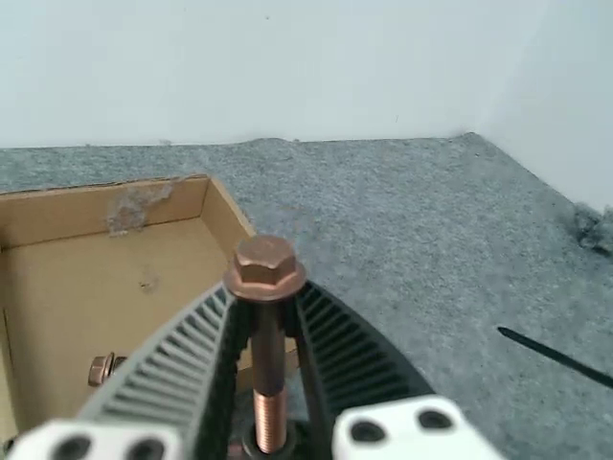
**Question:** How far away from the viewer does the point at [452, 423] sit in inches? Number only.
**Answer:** 3.0

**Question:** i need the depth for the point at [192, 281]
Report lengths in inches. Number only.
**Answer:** 12.4

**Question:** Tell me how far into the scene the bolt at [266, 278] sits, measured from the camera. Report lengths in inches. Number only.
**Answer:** 4.6

